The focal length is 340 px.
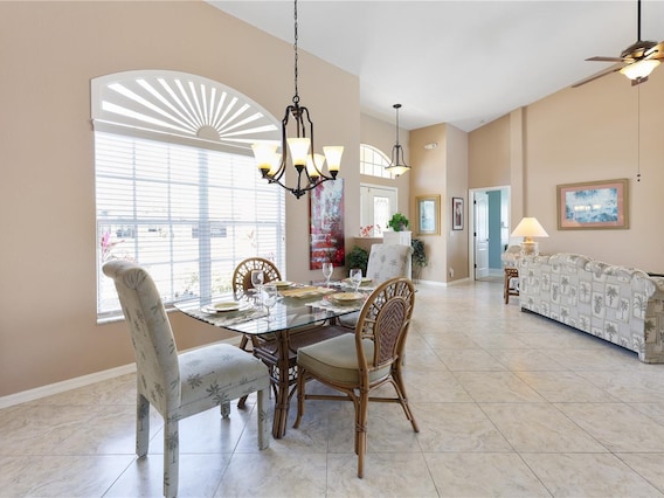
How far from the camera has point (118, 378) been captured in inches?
109

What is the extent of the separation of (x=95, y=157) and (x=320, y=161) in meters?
1.78

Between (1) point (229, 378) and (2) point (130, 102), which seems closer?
(1) point (229, 378)

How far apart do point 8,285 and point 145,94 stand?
1810 millimetres

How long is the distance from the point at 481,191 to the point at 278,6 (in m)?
5.99

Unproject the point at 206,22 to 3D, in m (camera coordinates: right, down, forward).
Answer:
(-1.22, -2.20, 3.29)

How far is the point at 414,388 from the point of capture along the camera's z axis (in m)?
2.59

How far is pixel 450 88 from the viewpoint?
540 cm

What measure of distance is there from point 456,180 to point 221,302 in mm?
6544

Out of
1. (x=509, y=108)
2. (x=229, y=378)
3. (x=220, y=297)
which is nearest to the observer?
(x=229, y=378)

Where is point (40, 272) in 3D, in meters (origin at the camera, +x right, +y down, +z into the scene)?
(-2.12, 0.17, 2.46)

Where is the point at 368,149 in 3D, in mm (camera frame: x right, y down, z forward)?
(754, -2044, 6918)

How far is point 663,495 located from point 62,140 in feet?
13.5

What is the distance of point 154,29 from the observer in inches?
116

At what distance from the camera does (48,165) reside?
8.09 ft

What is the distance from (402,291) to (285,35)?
348 centimetres

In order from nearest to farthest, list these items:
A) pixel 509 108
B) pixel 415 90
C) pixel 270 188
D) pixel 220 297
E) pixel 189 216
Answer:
1. pixel 220 297
2. pixel 189 216
3. pixel 270 188
4. pixel 415 90
5. pixel 509 108

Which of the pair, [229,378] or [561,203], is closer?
[229,378]

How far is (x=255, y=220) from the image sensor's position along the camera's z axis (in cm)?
380

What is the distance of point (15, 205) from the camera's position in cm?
235

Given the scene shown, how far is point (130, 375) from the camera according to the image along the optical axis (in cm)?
283

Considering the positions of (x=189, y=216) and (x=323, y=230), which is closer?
(x=189, y=216)

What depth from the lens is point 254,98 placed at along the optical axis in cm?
368
